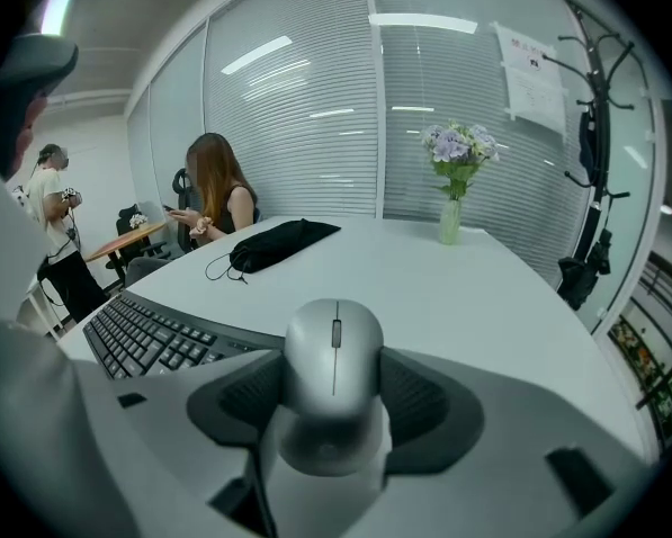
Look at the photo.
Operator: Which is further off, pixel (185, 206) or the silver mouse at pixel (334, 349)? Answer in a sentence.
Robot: Of pixel (185, 206) and the silver mouse at pixel (334, 349), the one farther from the camera is pixel (185, 206).
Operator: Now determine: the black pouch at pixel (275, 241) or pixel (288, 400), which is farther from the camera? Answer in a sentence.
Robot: Of the black pouch at pixel (275, 241) and pixel (288, 400), the more distant from the viewpoint is the black pouch at pixel (275, 241).
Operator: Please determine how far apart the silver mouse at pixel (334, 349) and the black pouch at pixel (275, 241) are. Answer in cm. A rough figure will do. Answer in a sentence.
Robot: distance from the silver mouse at pixel (334, 349) to the black pouch at pixel (275, 241) is roughly 36 centimetres
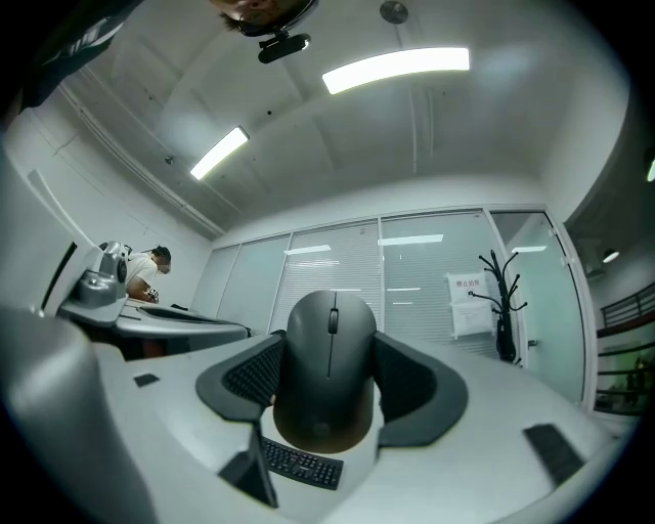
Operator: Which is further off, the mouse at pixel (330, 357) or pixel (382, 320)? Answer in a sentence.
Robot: Of the mouse at pixel (330, 357) and pixel (382, 320), the one farther from the camera is pixel (382, 320).
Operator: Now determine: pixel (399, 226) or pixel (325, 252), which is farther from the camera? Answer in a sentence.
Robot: Of pixel (399, 226) and pixel (325, 252), the more distant from the viewpoint is pixel (325, 252).
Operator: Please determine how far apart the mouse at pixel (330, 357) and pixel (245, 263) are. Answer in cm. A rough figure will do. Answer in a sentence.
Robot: distance from the mouse at pixel (330, 357) to pixel (245, 263) is roughly 225 centimetres
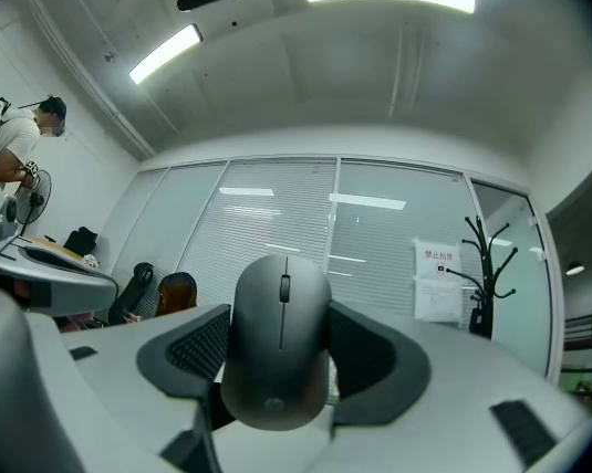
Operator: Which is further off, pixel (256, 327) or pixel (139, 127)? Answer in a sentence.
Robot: Of pixel (256, 327) and pixel (139, 127), the one farther from the camera is pixel (139, 127).
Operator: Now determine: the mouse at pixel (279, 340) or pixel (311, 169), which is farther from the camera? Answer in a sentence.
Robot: Of the mouse at pixel (279, 340) and pixel (311, 169), the more distant from the viewpoint is pixel (311, 169).
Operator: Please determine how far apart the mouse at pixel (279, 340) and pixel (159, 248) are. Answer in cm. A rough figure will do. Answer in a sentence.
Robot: distance from the mouse at pixel (279, 340) to pixel (159, 248) is roughly 165 centimetres
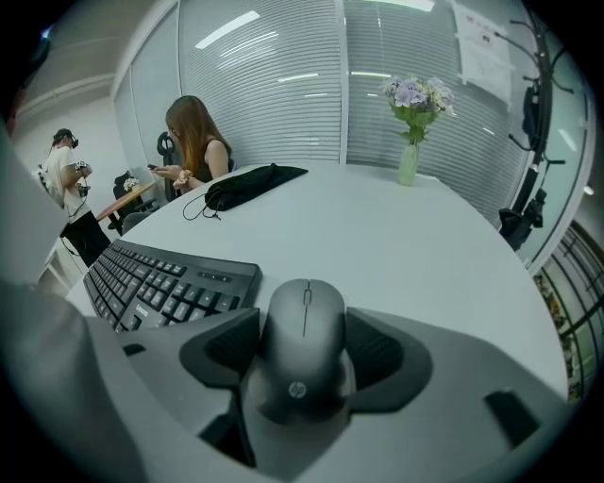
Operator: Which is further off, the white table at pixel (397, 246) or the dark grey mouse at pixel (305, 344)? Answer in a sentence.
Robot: Of the white table at pixel (397, 246) and the dark grey mouse at pixel (305, 344), the one farther from the camera is the white table.
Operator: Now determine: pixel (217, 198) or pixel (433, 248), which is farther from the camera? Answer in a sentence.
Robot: Of pixel (217, 198) and pixel (433, 248), the more distant from the viewpoint is pixel (217, 198).
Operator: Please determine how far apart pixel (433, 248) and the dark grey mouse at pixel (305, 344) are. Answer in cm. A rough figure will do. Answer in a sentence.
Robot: distance from pixel (433, 248) to the dark grey mouse at pixel (305, 344) is roughly 21 centimetres
